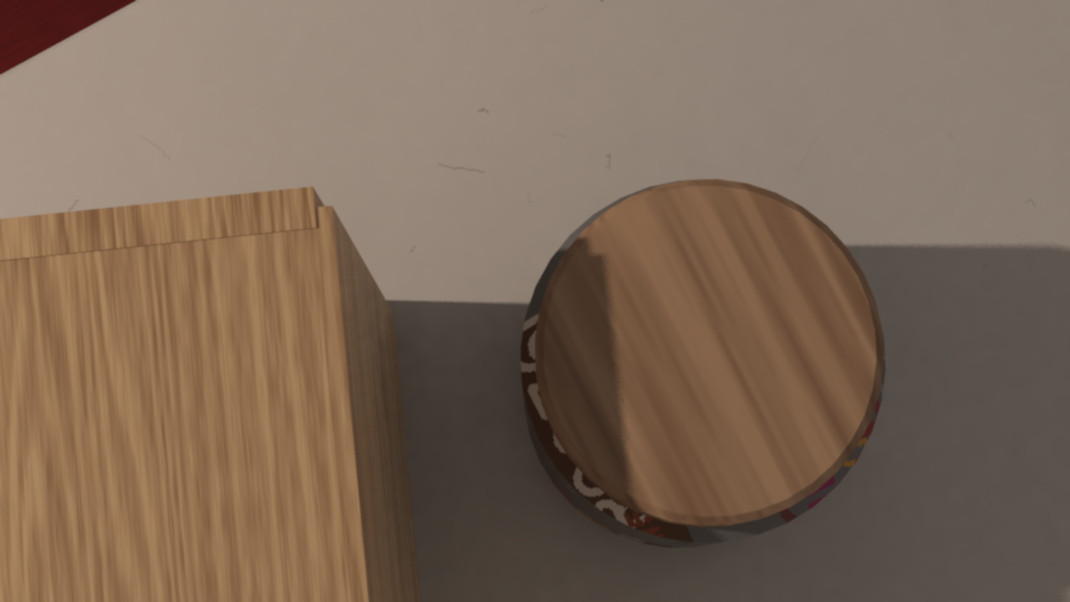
The camera depth at the jar @ (700, 364) is 45.1 cm.
Looking through the camera, the spot at (878, 348) is about 45.2 cm away.
Measured in 3D, the distance from the spot at (677, 216) to the jar @ (700, 364) is 3.5 cm.
